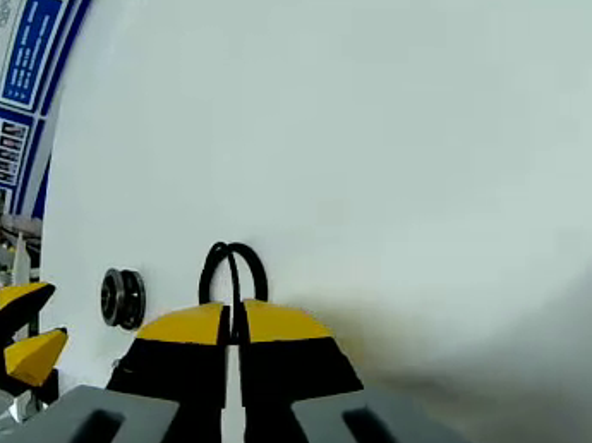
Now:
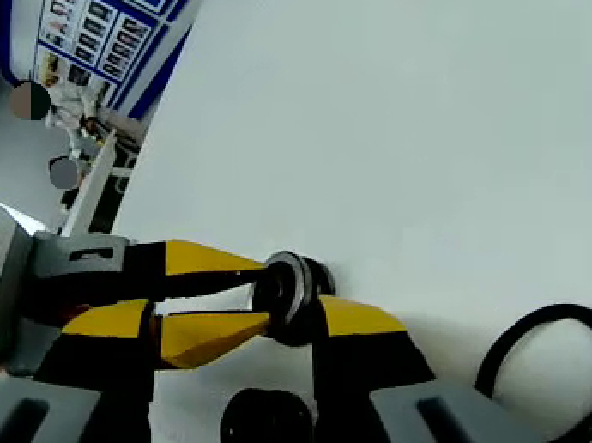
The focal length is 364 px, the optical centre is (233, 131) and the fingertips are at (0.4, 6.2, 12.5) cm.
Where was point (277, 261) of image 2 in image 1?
[107, 277]
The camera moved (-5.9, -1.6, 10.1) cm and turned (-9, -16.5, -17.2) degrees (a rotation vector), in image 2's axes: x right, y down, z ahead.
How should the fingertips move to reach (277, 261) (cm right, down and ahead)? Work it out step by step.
Same point in image 1: (107, 277)
Lens distortion: too large to triangulate
Depth by eye: about 16.1 cm
Right of the camera: about 2.0 cm
Down from the camera: about 6.1 cm
Offset = (right, down, depth) - fingertips = (2.0, 6.1, 16.1) - (0.4, 6.2, 12.5) = (1.6, -0.1, 3.6) cm
Would closing now pinch that exact spot? no
